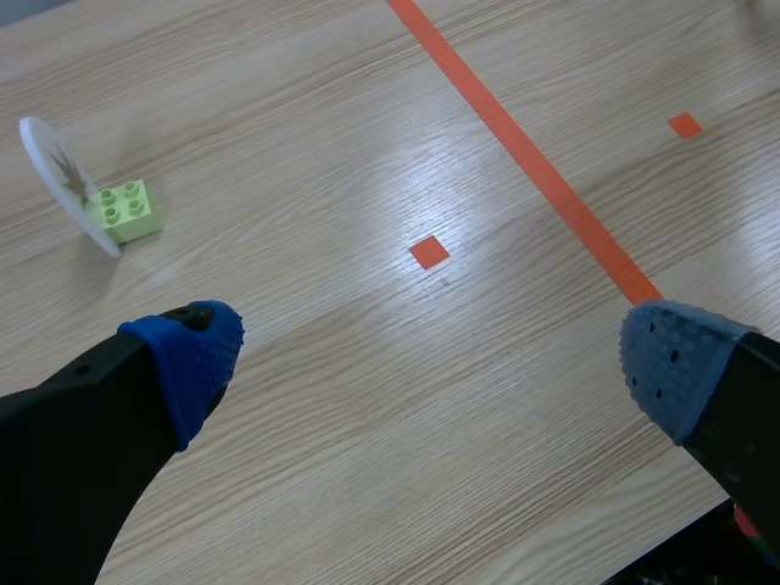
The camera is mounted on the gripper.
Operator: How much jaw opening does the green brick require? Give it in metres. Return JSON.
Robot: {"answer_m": 0.035}
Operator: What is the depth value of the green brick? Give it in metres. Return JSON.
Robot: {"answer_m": 0.322}
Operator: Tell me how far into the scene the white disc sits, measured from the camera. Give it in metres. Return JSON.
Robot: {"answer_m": 0.288}
